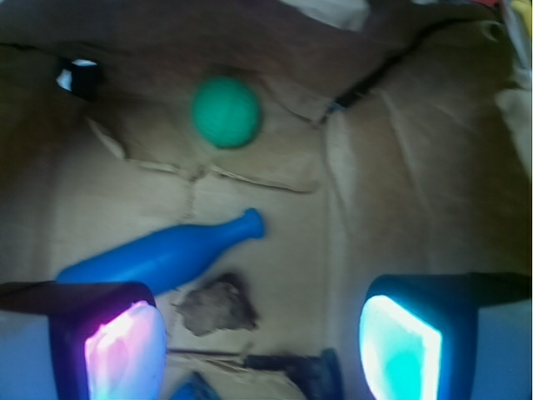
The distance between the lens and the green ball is 15 centimetres.
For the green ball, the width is 4 centimetres.
